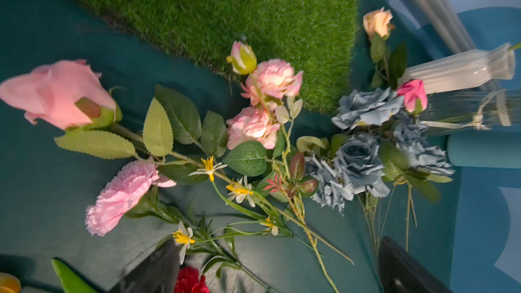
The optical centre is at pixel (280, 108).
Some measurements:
**Question:** Please provide the x, y, z coordinates, in centimetres, of the frilly pale pink carnation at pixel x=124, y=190 in a frame centered at the closed fingertips of the gripper and aligned with the camera (x right, y down, z forward).
**Answer:** (-12.8, 0.1, 7.6)

**Question:** camera frame (x right, y down, z forward): where is the pink rosebud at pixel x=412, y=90 relative to the fingertip point, in centimetres?
**Answer:** (22.4, -10.3, 24.4)

**Question:** Measured from the camera, what are the coordinates of the white vase along x right, y down, z forward? Please use centimetres.
**Answer:** (29.9, -8.2, 32.9)

